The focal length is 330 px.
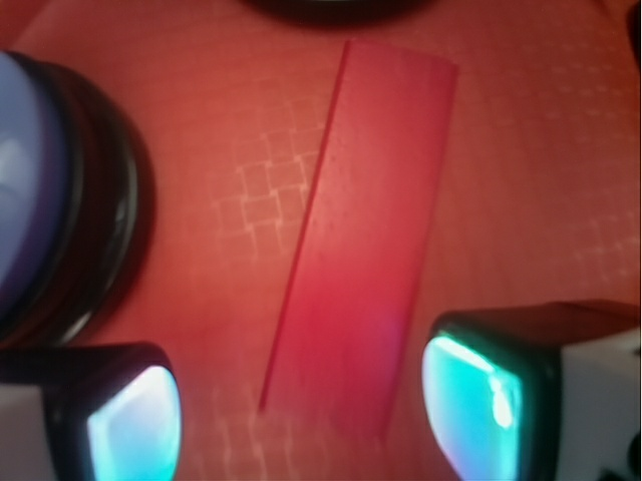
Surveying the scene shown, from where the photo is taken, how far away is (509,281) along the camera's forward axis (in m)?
0.100

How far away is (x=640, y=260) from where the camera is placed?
10.0 cm
